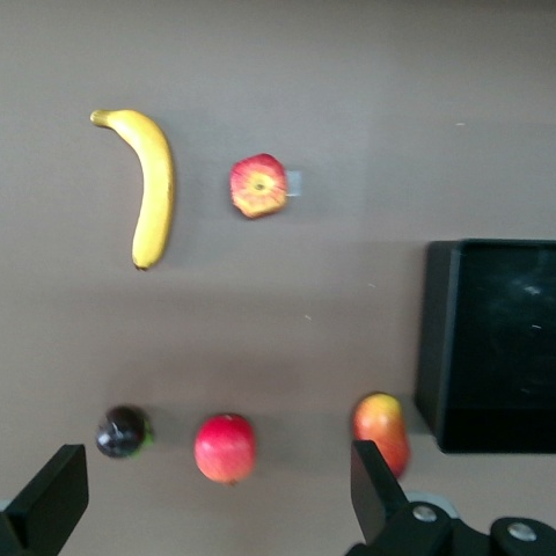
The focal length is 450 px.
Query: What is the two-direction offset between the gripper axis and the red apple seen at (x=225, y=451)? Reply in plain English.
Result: The gripper should go 2.0 cm to the left and 16.9 cm down.
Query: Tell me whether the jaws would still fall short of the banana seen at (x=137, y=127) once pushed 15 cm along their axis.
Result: yes
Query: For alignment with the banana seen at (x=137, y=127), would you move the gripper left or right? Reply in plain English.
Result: Left for the banana seen at (x=137, y=127).
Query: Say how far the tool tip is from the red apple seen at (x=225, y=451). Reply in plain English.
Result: The gap is 39.3 cm.
